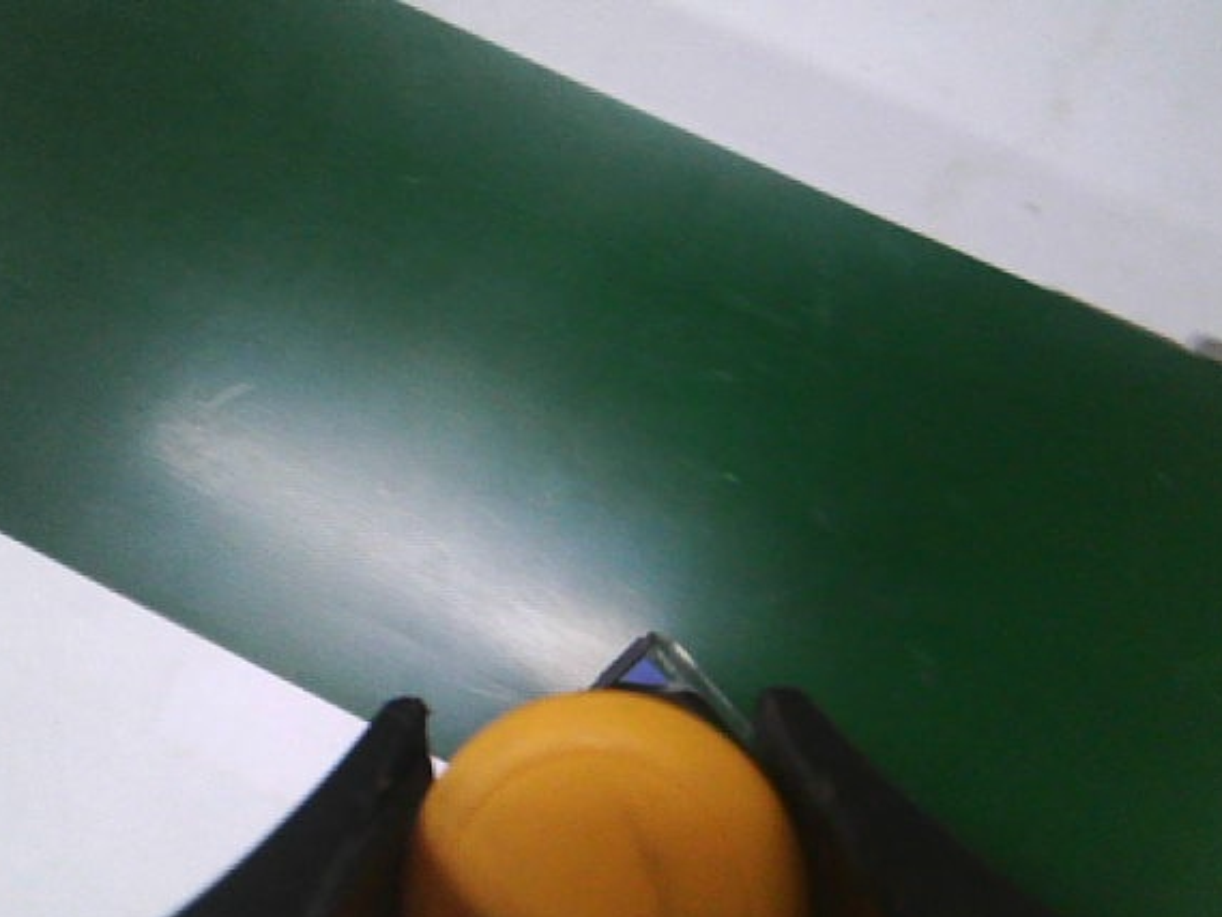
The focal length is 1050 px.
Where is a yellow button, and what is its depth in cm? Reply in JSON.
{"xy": [615, 864], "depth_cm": 9.3}
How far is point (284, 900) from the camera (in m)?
0.07
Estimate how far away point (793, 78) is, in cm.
31.9
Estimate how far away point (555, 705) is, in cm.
10.5
